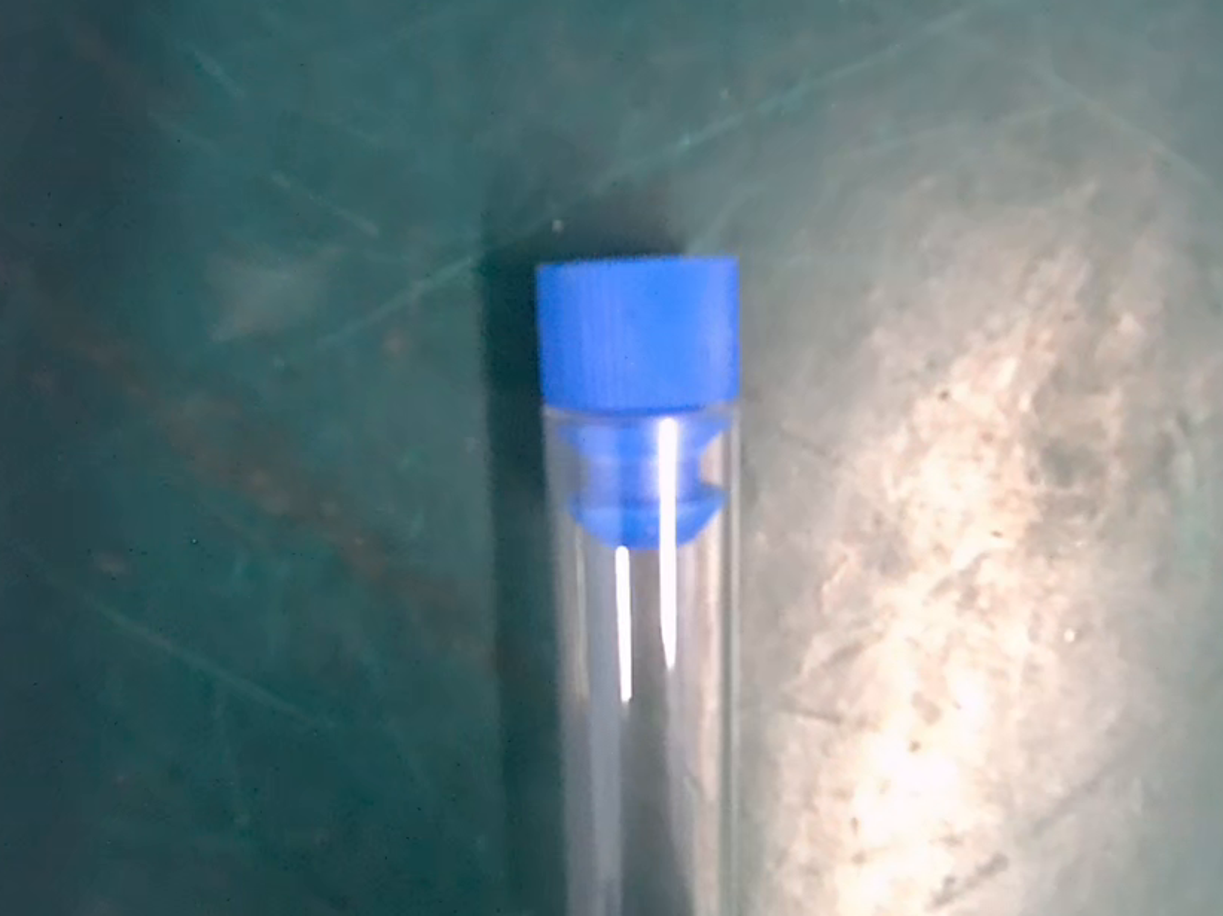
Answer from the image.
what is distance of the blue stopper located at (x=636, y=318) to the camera 2.8 inches
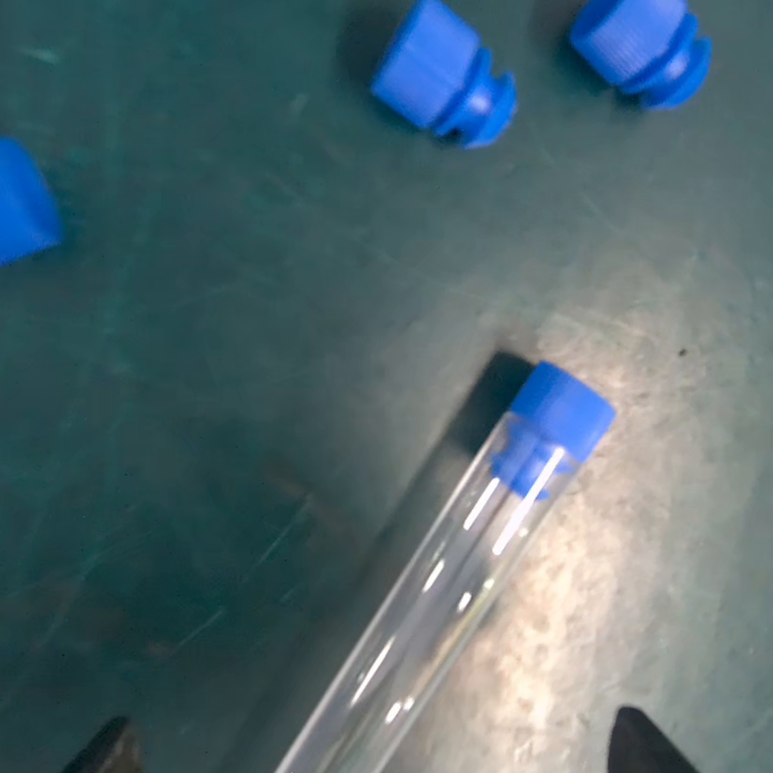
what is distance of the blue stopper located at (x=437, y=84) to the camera 3.9 inches
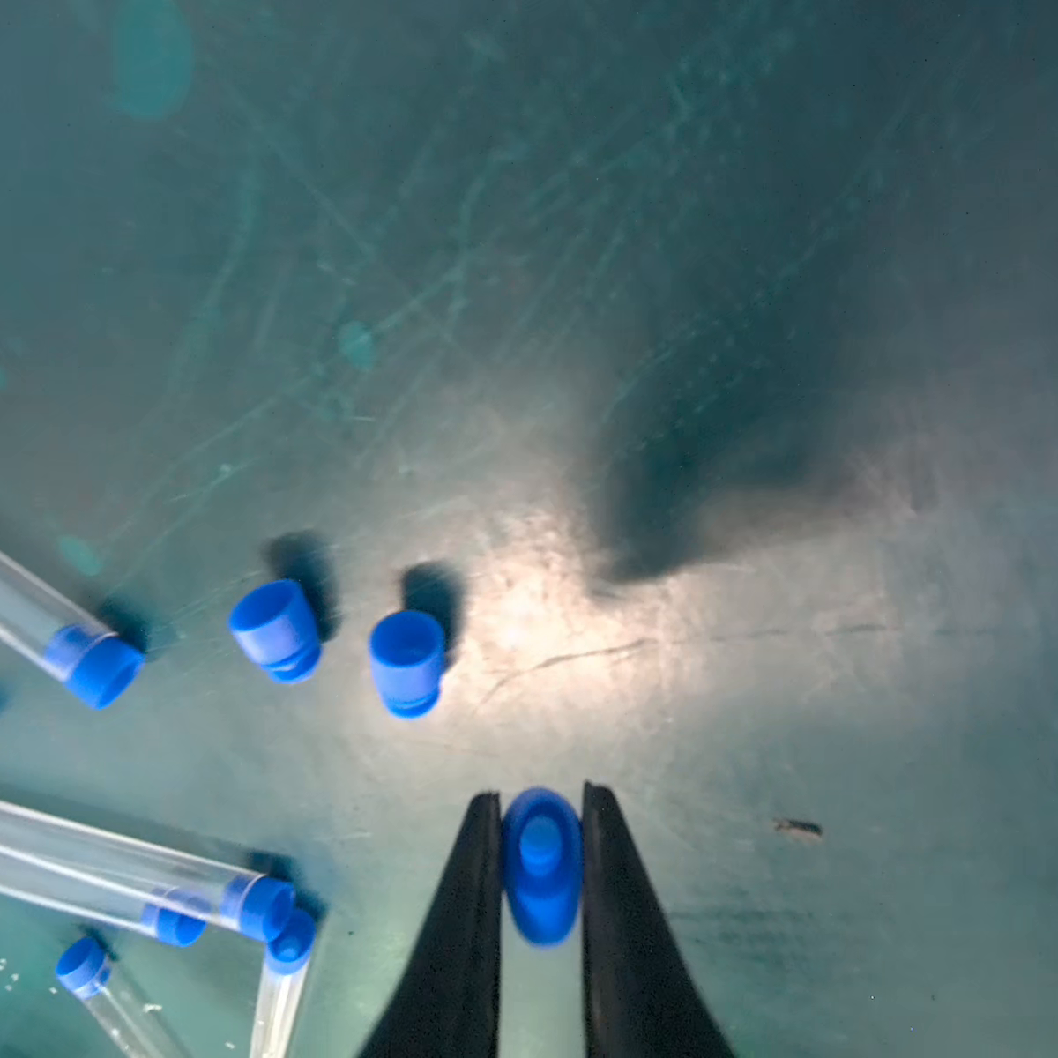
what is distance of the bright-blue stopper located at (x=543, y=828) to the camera 3.3 inches
